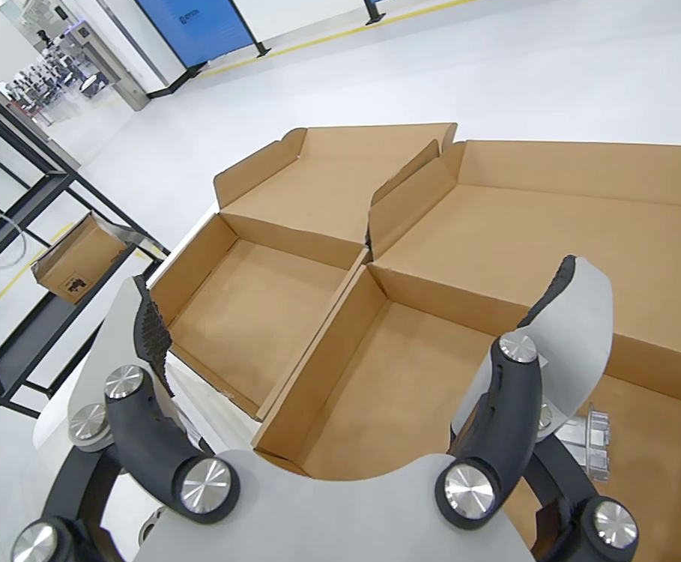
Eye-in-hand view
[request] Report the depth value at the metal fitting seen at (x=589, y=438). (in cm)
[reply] about 24.1 centimetres
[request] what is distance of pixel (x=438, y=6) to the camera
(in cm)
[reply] about 246.0 centimetres
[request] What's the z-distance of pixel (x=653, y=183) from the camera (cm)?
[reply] about 35.4 centimetres
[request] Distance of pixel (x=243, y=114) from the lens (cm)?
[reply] about 270.9 centimetres
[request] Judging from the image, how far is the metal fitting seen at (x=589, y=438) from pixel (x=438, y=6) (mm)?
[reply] about 3192 millimetres
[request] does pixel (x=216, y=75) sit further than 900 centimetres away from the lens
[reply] no
